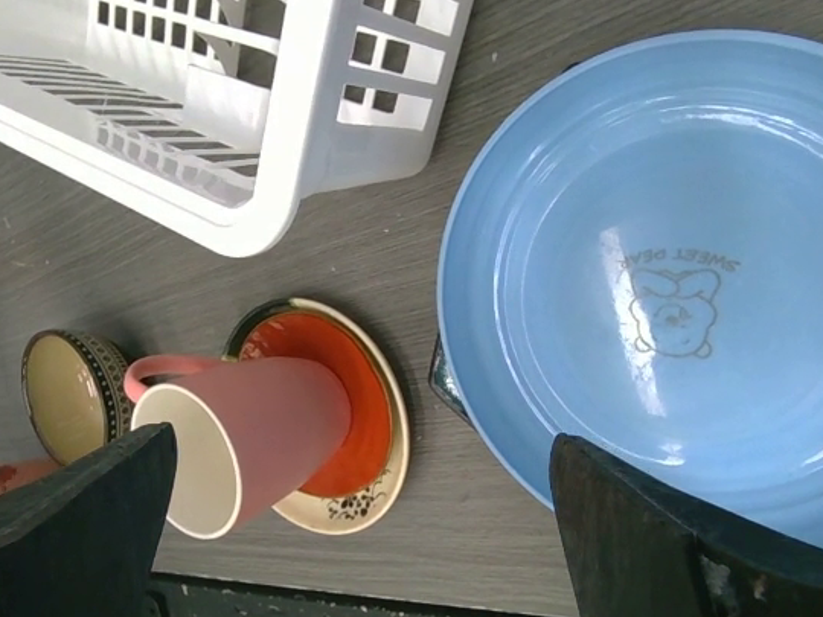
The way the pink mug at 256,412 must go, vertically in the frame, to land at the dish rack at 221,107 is up.
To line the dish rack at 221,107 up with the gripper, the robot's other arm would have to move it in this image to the right.
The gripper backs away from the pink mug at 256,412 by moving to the right.
